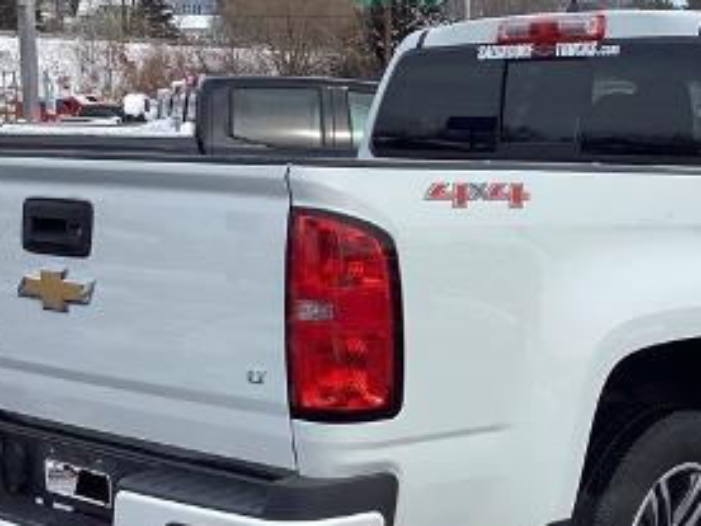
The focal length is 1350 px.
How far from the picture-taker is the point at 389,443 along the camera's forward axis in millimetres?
3020

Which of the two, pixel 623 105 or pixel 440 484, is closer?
pixel 440 484

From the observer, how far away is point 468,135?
502 cm

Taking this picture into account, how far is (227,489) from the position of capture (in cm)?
313

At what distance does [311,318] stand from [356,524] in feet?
1.52

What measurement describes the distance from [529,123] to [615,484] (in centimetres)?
171

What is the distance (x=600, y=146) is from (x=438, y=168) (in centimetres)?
161

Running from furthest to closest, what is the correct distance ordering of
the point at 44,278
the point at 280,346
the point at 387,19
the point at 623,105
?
the point at 387,19 → the point at 623,105 → the point at 44,278 → the point at 280,346

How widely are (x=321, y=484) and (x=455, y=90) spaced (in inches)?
96.3

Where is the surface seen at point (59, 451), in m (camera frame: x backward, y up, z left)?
(-3.62, -0.49, 0.76)

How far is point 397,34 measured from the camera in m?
54.1

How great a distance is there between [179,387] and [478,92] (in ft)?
7.06

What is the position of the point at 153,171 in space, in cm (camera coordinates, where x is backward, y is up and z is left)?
(-326, 21, 46)

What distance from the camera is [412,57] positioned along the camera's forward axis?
5.34 metres

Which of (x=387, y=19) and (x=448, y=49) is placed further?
(x=387, y=19)

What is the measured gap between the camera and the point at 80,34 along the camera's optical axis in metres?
81.8

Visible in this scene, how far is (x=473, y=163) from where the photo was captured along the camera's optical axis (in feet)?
10.5

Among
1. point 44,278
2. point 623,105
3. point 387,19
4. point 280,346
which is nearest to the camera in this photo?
point 280,346

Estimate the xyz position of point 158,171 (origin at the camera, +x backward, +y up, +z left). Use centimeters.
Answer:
(-325, 21, 44)

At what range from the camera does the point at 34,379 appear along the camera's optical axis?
369cm

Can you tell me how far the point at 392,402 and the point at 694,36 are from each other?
1.99m

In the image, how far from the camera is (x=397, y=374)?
2.99 meters

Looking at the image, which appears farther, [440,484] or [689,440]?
[689,440]
